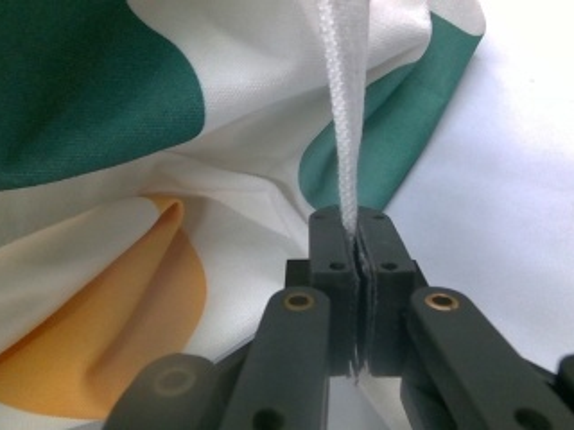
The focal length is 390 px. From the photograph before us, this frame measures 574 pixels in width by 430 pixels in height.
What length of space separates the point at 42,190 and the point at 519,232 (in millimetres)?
187

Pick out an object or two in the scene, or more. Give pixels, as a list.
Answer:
- thin white strap (343, 108)

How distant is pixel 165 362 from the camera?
6.1 cm

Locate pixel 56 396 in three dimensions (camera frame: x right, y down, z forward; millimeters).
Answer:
(-80, 63, 139)

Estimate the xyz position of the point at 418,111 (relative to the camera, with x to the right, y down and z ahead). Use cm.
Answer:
(6.4, -5.0, 18.4)

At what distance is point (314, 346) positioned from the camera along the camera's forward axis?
6.0cm

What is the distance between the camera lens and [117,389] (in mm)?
145

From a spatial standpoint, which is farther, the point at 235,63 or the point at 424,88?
the point at 424,88

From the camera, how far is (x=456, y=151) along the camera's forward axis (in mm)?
191

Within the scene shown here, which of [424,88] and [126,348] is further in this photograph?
[424,88]

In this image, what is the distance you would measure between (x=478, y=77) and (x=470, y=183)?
0.250 feet

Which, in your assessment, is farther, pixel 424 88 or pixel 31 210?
pixel 424 88

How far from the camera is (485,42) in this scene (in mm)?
230

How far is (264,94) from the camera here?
140mm

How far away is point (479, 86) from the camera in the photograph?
210mm

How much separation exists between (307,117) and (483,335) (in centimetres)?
12.1

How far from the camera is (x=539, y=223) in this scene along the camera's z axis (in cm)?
15.9
